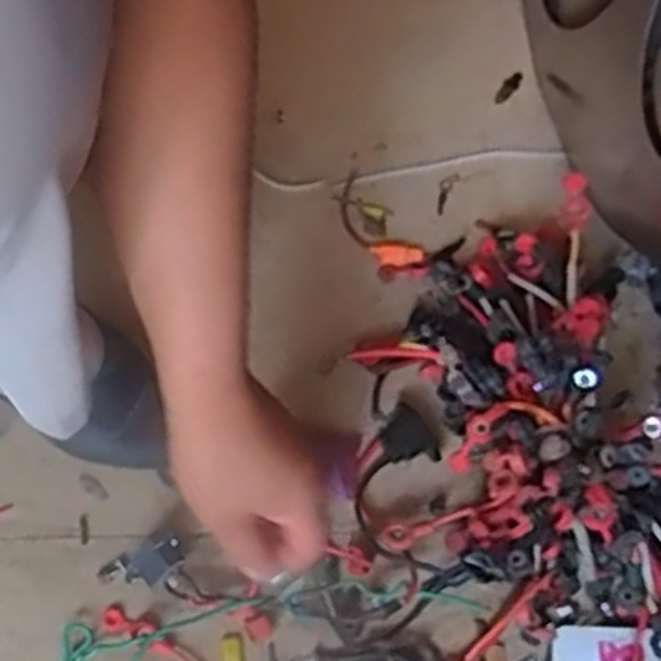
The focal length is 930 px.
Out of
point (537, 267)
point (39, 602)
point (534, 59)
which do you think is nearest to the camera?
point (39, 602)

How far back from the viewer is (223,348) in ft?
1.443

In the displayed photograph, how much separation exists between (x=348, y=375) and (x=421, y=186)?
171 millimetres

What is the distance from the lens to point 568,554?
57.9cm

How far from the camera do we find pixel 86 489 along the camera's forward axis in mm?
584

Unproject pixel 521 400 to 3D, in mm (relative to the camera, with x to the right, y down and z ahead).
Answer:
(114, 46, 603)

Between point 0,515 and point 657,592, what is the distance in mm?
404

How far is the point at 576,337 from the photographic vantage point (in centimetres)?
60.2

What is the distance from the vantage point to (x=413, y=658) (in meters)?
0.572

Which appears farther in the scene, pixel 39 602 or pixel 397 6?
pixel 397 6

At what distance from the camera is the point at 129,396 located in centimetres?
56.7

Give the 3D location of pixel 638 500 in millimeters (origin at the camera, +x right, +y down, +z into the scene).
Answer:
(175, 102, 576)

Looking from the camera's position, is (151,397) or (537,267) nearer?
(151,397)

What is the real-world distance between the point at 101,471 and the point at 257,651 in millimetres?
154

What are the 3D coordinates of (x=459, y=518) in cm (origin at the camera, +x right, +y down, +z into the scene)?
(7.9, 12.0, 59.9)

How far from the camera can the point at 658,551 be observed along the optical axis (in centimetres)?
58.5

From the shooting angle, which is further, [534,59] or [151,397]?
[534,59]

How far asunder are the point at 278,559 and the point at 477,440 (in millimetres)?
158

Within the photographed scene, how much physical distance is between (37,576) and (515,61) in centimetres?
55.0

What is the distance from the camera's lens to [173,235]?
0.395m

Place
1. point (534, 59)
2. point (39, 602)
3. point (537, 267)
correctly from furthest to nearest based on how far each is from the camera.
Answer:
point (534, 59) → point (537, 267) → point (39, 602)

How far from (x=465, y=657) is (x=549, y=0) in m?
0.520

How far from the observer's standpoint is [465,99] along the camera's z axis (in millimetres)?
794
